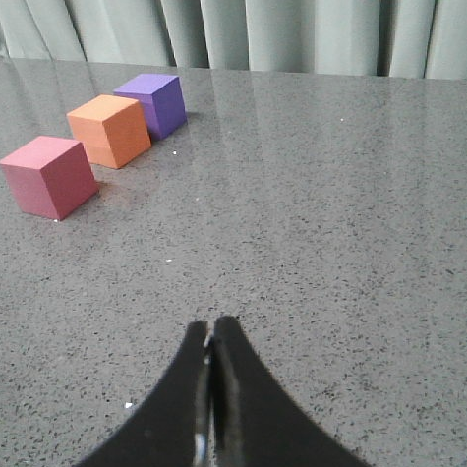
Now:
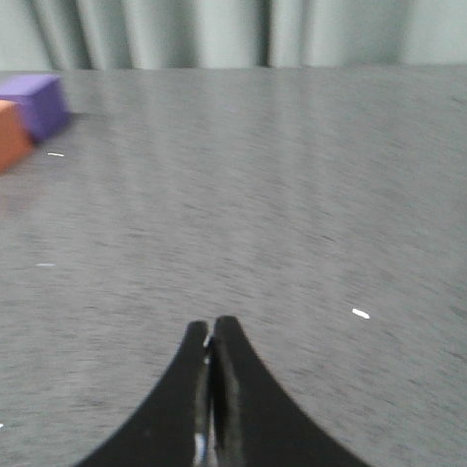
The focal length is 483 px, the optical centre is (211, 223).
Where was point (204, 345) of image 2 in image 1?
on the gripper
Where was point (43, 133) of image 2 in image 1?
[163, 131]
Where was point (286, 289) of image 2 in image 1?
[397, 312]
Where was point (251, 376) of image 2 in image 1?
on the gripper
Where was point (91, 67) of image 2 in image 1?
[208, 66]
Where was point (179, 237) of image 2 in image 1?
[290, 247]
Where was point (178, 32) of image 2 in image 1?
[293, 36]
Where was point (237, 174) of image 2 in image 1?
[349, 189]
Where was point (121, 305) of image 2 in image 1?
[236, 306]
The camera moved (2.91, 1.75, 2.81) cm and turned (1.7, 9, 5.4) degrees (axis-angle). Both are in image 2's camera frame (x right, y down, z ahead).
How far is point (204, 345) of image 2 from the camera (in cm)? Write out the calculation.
Same point in image 1: it moves with the camera, so can't triangulate
Depth ≈ 9.8 cm
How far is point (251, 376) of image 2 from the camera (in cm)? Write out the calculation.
Same point in image 1: it moves with the camera, so can't triangulate
Depth ≈ 8.6 cm
